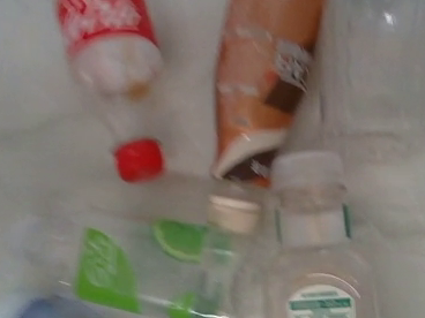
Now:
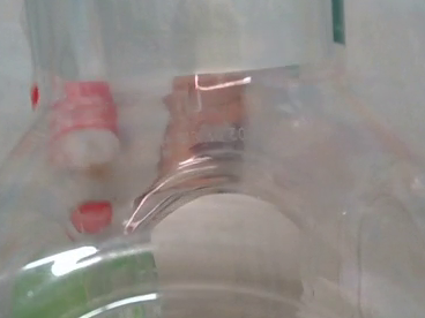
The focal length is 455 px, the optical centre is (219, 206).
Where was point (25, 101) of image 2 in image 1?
[52, 18]
